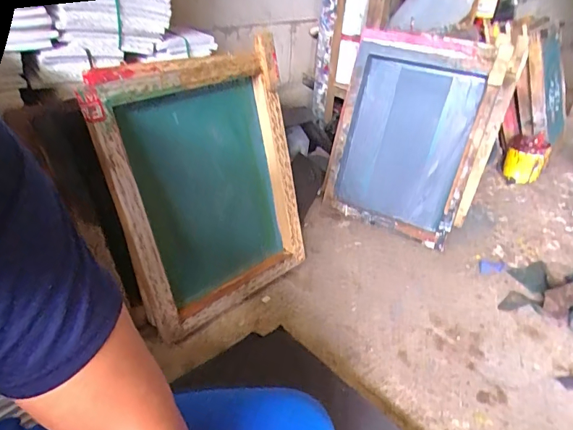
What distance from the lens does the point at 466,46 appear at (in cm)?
103.6

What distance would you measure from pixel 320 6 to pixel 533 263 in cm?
91.7

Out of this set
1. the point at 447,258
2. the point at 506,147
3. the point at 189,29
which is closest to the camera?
the point at 189,29

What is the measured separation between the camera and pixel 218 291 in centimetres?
86.6

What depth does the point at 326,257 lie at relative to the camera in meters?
1.05

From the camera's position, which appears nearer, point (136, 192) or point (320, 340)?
point (136, 192)

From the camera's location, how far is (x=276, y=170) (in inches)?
36.45

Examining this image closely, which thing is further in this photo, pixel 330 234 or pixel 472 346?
pixel 330 234

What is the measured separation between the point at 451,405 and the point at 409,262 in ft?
1.19

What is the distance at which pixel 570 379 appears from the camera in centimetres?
79.1

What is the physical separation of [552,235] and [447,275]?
0.36 metres

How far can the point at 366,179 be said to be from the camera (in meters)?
1.29

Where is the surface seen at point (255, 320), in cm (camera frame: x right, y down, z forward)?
(-6.4, 21.9, 89.3)

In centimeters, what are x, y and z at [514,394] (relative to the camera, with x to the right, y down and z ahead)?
(40.8, 32.0, 76.6)

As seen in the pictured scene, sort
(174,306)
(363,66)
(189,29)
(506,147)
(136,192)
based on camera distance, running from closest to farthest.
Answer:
(136,192) < (174,306) < (189,29) < (363,66) < (506,147)

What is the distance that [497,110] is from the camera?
3.329 feet

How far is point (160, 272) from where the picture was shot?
2.485ft

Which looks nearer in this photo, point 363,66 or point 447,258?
point 447,258

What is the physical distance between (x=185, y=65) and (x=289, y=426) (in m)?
0.60

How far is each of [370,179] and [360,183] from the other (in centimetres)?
3.2

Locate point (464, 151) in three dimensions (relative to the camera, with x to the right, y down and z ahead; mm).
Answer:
(422, -150, 1016)

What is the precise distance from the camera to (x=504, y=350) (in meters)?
0.84

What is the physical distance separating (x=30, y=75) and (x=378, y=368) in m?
0.81
